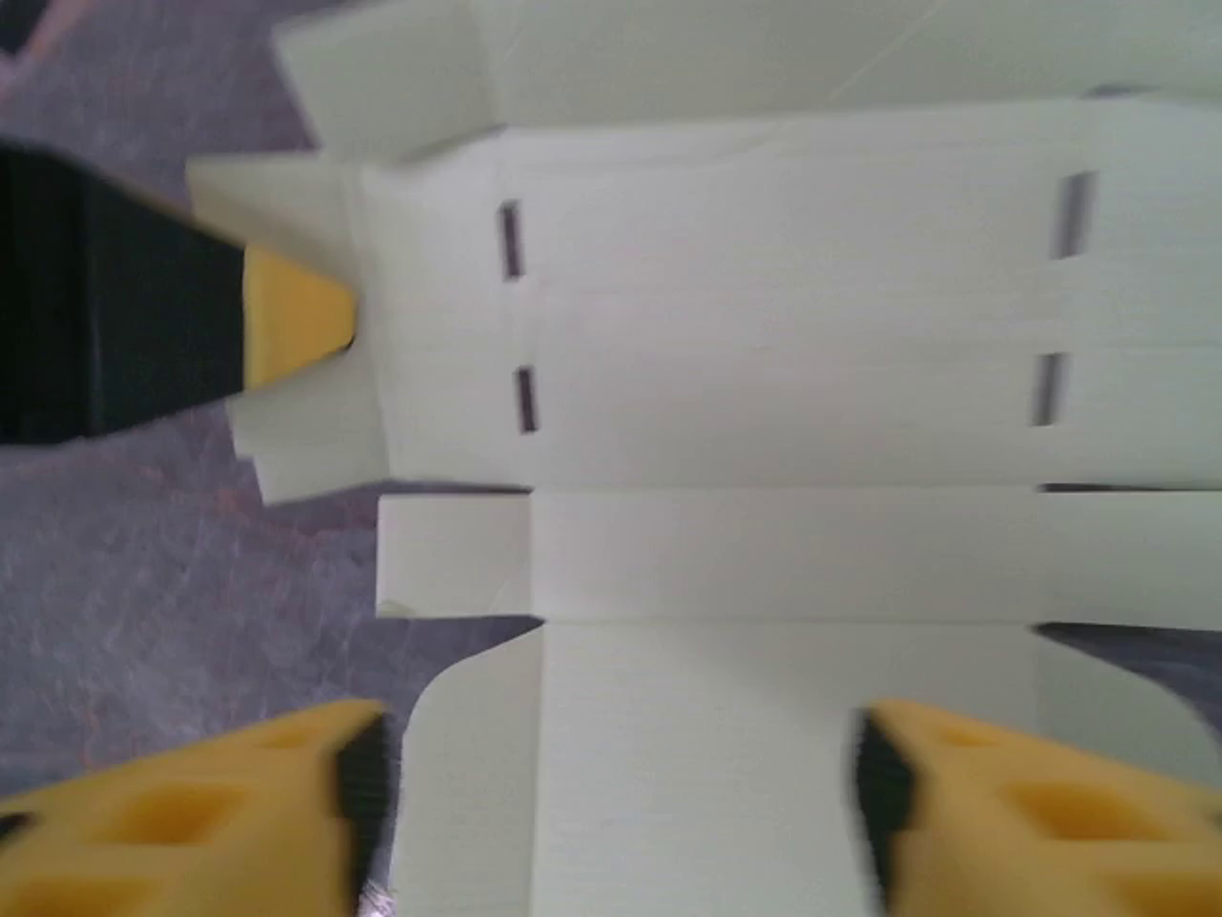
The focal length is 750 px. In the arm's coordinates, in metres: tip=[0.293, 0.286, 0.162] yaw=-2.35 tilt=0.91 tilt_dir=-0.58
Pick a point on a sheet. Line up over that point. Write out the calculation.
Sheet: pixel (764, 287)
Going straight down, the gripper lands at: (733, 766)
Error right in the image ≈ 0.021 m
Error up in the image ≈ 0.117 m
Image right, in the arm's axes = (cos(yaw), sin(yaw)) = (cos(-2.35), sin(-2.35)) = (-0.703, -0.711)
Image up, in the arm's axes = (-sin(yaw), cos(yaw)) = (0.711, -0.703)
Move = error right × image right + error up × image up = 0.021 × (-0.703, -0.711) + 0.117 × (0.711, -0.703) = (0.068, -0.097) m
New position = tip + move = (0.293, 0.286) + (0.068, -0.097) = (0.361, 0.189) m
Distance to move = √(0.068² + (-0.097)²) = 0.118 m
Lined up before moving (within 0.02 m)? 0.118 ≥ 0.02, so no
